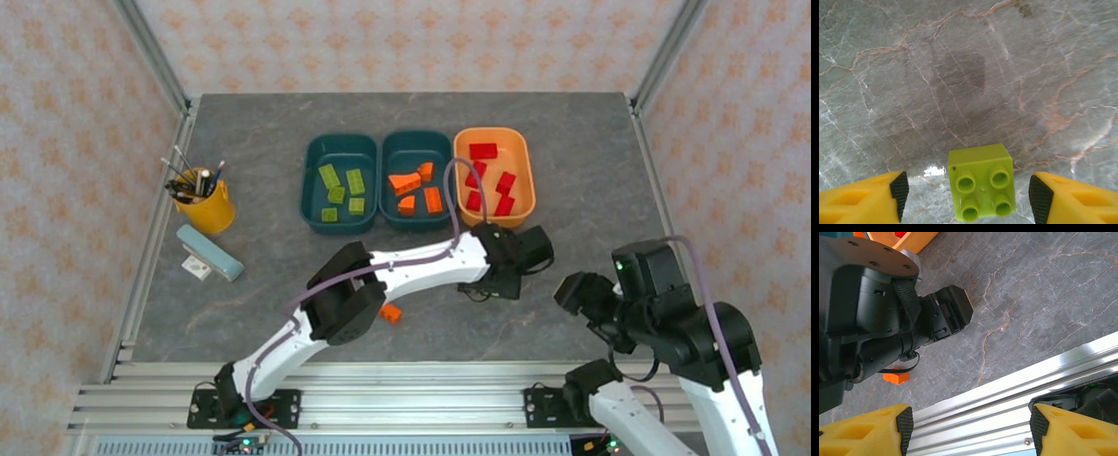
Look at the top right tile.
<question>need distance the yellow-green brick at pixel (980,184) to the table at pixel (959,70)</question>
<answer>Going straight from the yellow-green brick at pixel (980,184) to the table at pixel (959,70) covers 0.059 m.</answer>
<question>What's the range from the camera to the table at pixel (959,70)?</question>
<answer>The table at pixel (959,70) sits 0.097 m from the camera.</answer>
<question>How far away does the spot at (1089,91) sit from the point where this was shot?</question>
<answer>The spot at (1089,91) appears at a camera distance of 0.103 m.</answer>
<question>Is the spot at (910,112) nearer to the point the photo was taken from than the spot at (885,214)?</question>
<answer>no</answer>
<question>Roughly how far is the spot at (885,214) from the spot at (900,107) in the actual scene?</question>
<answer>The straight-line distance between the spot at (885,214) and the spot at (900,107) is 0.051 m.</answer>
